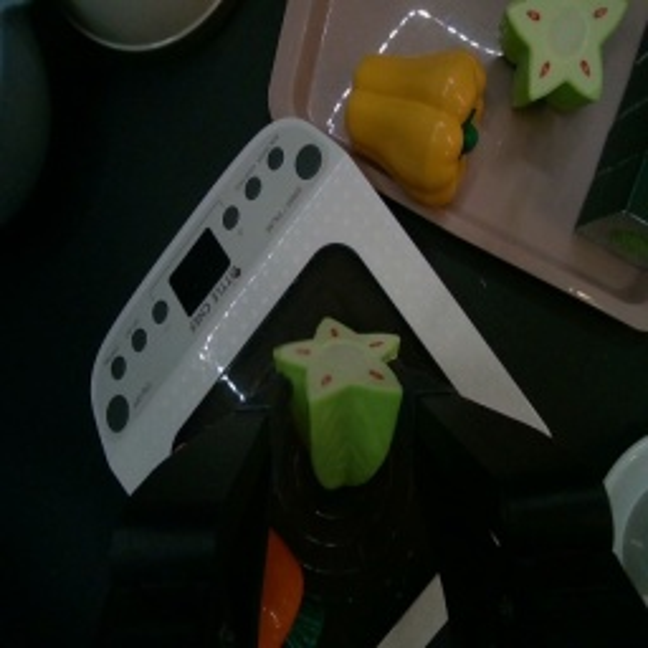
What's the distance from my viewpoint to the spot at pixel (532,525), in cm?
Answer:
7 centimeters
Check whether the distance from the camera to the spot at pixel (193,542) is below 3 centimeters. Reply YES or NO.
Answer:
NO
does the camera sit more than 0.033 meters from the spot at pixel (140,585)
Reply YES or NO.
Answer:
YES
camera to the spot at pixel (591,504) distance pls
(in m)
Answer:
0.07 meters
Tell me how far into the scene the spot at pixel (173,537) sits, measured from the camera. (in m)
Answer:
0.07 meters
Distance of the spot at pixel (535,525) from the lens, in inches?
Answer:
3 inches
